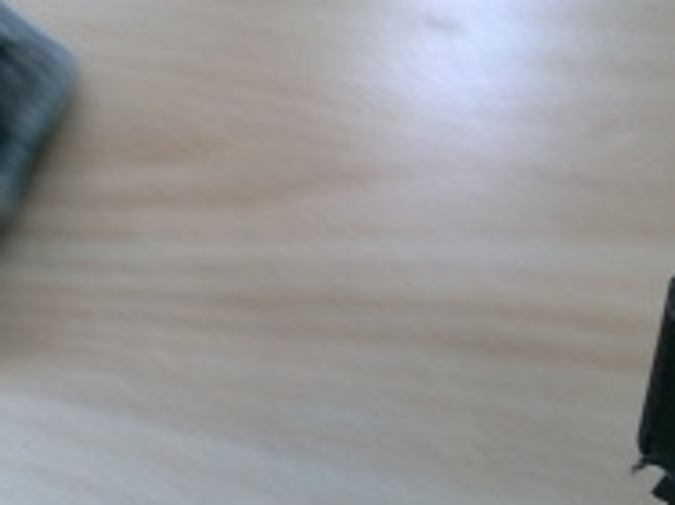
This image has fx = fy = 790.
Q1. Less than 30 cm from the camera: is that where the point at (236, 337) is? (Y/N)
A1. Y

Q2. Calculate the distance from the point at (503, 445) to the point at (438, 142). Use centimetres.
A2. Around 8.4 cm

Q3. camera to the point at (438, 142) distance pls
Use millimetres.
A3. Around 210 mm

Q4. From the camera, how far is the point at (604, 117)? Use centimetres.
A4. Around 22.1 cm

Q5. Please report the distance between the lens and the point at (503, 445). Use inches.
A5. Around 6.2 in

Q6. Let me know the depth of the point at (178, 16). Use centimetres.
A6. Around 24.1 cm

